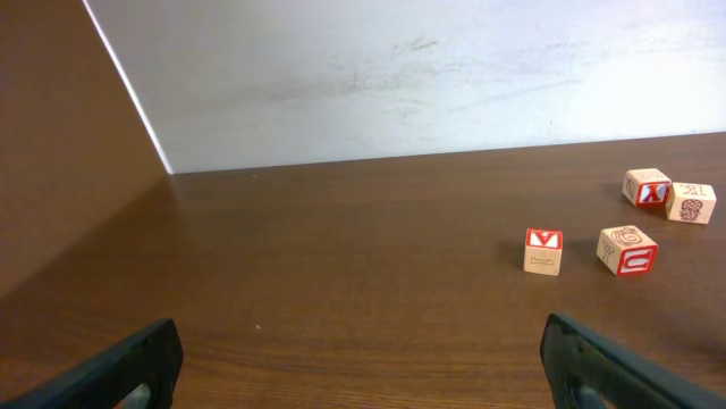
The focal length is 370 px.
Q: Measure the sideways offset of the snail-like drawing located at (692, 205) from the jaws.
A: 32 cm right.
Q: How far ahead, along the approach direction, is the snail-like drawing located at (692, 205) from the gripper fingers?
A: About 25 cm.
Q: How far are the fingers' ends from the bone-marked block located at (542, 240)?
A: About 29 cm.
